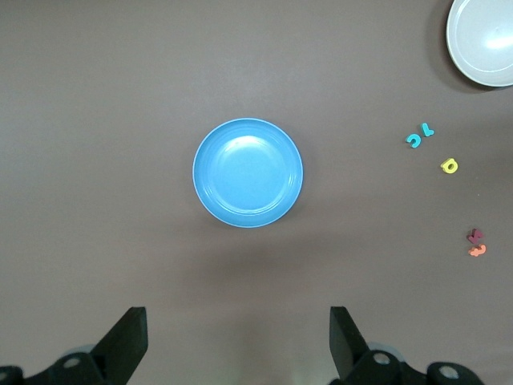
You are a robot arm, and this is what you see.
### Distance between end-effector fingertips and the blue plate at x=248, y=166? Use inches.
approx 16.7 in

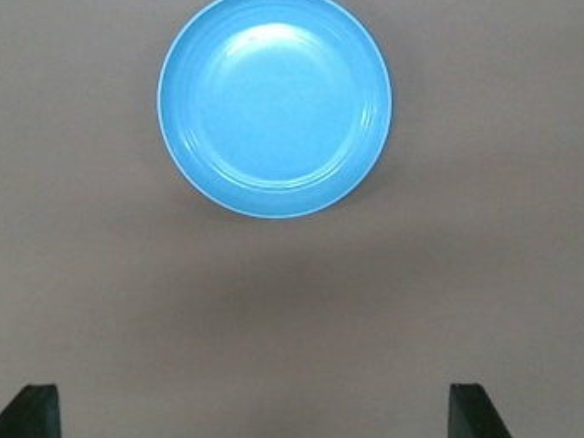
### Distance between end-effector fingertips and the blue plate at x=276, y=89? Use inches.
approx 16.7 in

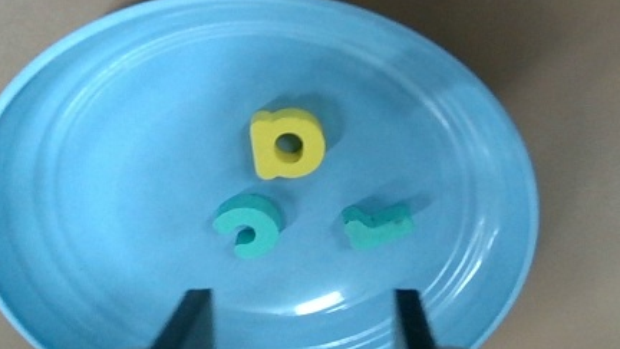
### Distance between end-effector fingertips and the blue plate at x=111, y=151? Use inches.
approx 3.4 in

